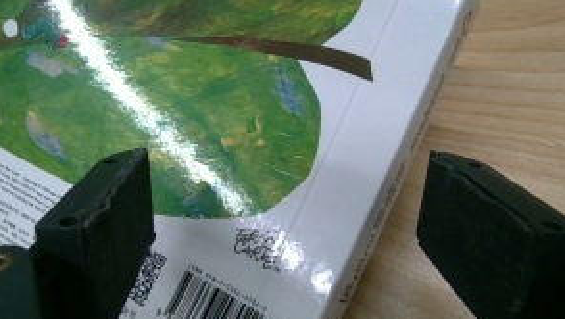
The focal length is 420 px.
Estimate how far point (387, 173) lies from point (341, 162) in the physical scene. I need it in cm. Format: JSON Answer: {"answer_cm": 1.1}
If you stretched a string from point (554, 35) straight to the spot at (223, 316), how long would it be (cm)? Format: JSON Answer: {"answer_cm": 15.5}
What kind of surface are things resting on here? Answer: They are resting on a surface with a light wood grain, like a tabletop.
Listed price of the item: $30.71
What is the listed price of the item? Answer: The listed price is $30.71.
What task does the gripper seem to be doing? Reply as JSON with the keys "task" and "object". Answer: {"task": "reaching to pick up or handle an object", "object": "book"}
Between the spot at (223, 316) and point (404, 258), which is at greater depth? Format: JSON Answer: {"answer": "point (404, 258)"}
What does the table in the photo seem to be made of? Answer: It seems to be made of light-coloured wood.
